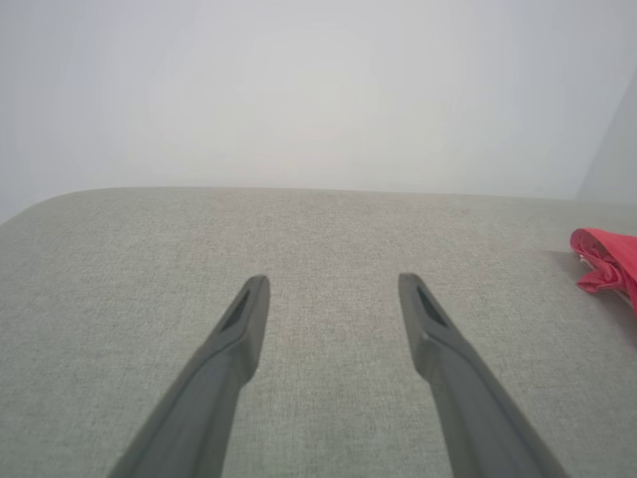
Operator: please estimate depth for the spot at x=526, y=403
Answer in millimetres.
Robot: 196 mm or so.
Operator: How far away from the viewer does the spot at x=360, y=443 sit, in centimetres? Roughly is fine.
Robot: That's 18 cm.
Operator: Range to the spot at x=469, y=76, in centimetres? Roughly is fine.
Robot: Somewhere near 55 cm.
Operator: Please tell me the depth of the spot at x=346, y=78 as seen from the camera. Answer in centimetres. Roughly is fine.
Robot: Estimated at 55 cm.
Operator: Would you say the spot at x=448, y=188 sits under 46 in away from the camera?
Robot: Yes.
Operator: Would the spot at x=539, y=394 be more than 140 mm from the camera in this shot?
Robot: Yes.
